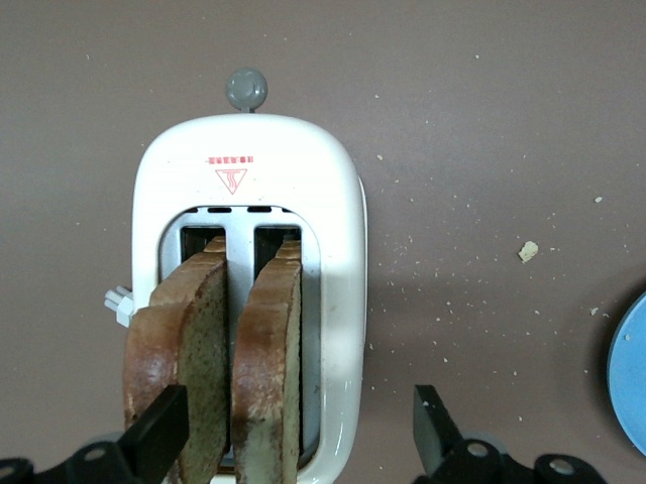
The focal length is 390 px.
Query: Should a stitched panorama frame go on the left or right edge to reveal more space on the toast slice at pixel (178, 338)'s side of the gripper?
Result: left
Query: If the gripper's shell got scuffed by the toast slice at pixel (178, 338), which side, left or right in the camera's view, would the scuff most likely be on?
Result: left
